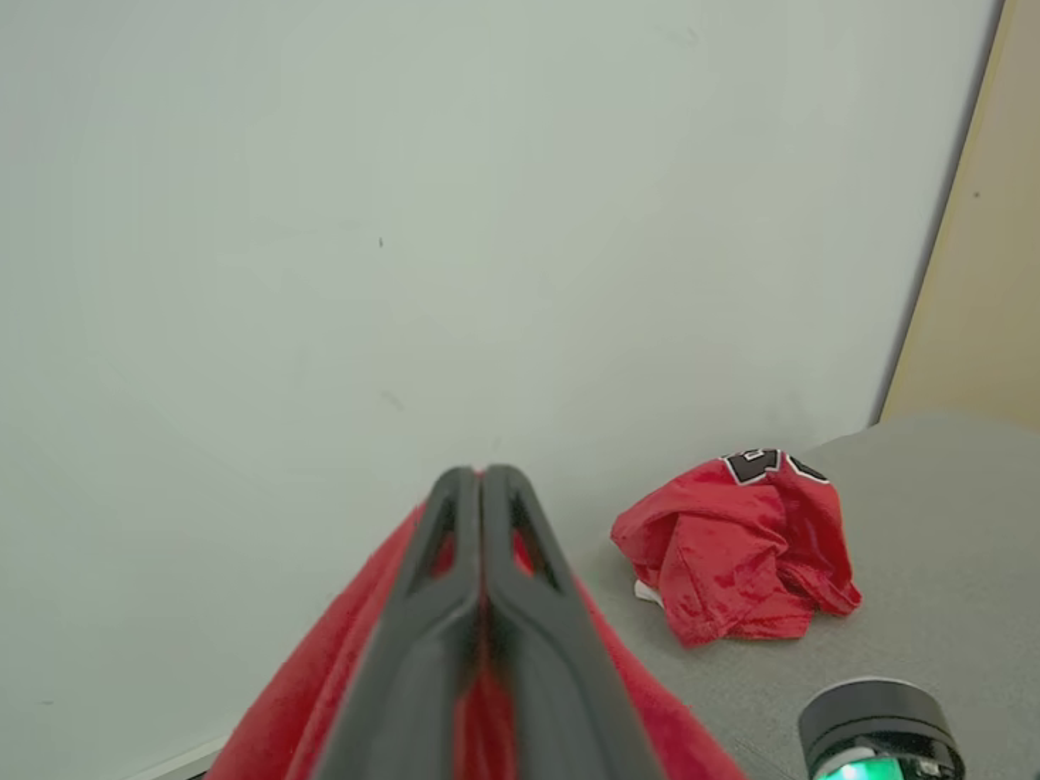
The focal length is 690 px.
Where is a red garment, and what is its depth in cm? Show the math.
Location: (729, 541)
Opposite edges: (657, 594), (839, 508)
Size in pixels = sqrt((839 - 657)^2 + (594 - 508)^2) = 201 px
True size: about 15.3 cm
Distance from the camera = focal length * true size / size in pixels = 690 * 15.3 / 201 = 52.5 cm
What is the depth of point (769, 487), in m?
0.550
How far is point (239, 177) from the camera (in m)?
0.562
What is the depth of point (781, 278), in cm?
114.8
